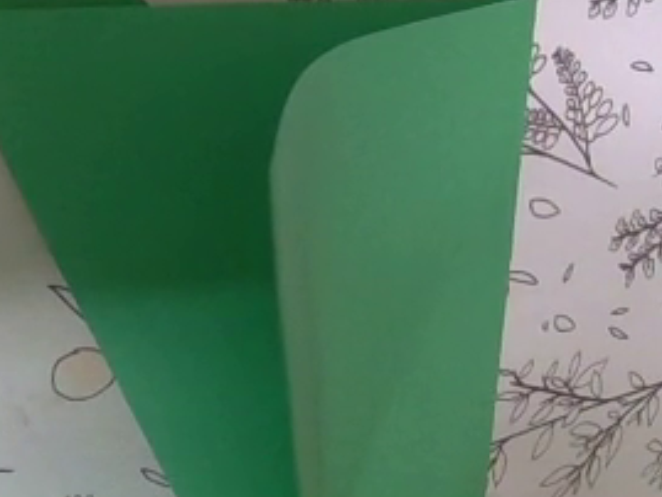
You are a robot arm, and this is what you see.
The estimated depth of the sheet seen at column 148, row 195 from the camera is 0.118 meters.
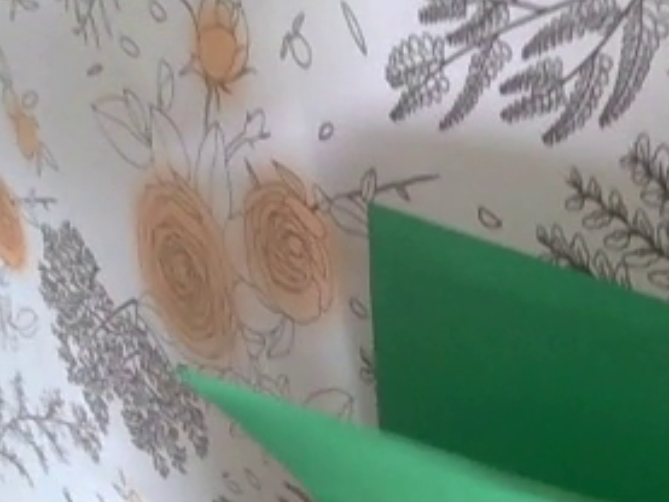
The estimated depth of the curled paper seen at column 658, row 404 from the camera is 0.113 meters.
